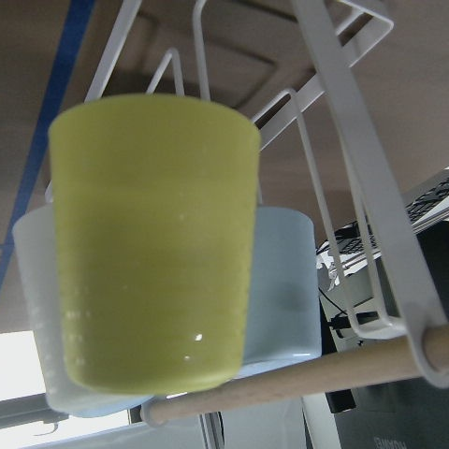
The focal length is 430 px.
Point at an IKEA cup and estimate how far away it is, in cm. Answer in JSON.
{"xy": [155, 175], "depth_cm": 12.1}
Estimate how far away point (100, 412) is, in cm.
23.3
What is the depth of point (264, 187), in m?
0.41
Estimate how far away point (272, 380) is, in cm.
18.7
